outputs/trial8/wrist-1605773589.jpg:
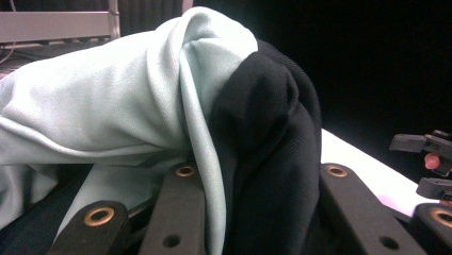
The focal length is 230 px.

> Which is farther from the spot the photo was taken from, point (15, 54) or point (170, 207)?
Point (15, 54)
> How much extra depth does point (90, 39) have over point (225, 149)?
Roughly 1.81 m
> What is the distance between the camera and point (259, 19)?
Roughly 1.27 m
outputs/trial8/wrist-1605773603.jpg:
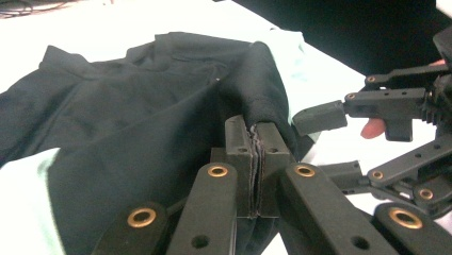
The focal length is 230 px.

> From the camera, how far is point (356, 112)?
Roughly 0.18 m
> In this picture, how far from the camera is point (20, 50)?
Roughly 0.26 m
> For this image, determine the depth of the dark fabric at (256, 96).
Roughly 0.12 m
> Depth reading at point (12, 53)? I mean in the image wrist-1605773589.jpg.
Roughly 1.51 m
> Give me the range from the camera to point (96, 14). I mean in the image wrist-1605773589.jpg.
Roughly 1.45 m
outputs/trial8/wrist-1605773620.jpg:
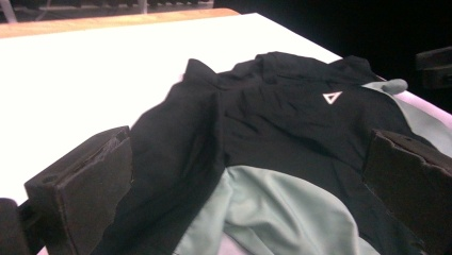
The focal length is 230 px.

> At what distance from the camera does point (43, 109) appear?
Roughly 0.22 m
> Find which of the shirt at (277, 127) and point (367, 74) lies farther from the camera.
Point (367, 74)
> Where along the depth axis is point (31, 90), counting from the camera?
Roughly 0.23 m
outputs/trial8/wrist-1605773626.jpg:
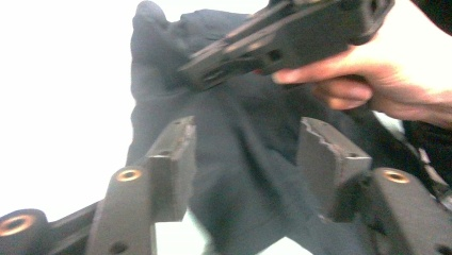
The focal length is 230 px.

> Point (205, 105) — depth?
Roughly 0.22 m
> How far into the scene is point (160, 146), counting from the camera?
Roughly 0.08 m
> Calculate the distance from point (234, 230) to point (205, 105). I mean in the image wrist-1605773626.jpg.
Roughly 0.11 m
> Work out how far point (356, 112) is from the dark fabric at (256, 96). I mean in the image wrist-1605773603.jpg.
Roughly 0.10 m
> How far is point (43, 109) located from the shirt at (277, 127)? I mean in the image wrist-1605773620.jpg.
Roughly 0.23 m
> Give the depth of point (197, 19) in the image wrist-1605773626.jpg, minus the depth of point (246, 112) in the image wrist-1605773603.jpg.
0.18 m
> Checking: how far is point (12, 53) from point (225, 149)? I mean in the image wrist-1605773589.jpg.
Roughly 2.07 m
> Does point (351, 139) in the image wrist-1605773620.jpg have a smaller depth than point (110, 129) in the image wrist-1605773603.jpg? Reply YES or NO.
NO
